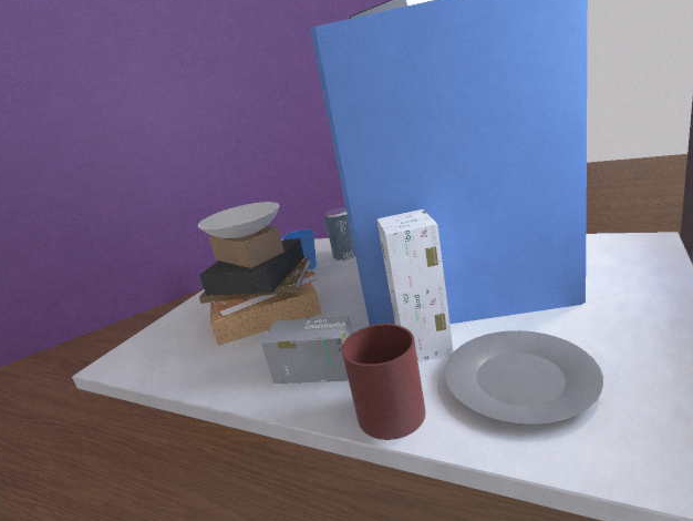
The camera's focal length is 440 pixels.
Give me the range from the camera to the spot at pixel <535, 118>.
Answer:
0.620 metres
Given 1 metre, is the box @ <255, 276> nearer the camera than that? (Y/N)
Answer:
Y
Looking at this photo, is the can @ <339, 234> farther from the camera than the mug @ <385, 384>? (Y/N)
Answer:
Y
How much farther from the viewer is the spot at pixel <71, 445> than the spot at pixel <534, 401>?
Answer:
1.442 metres
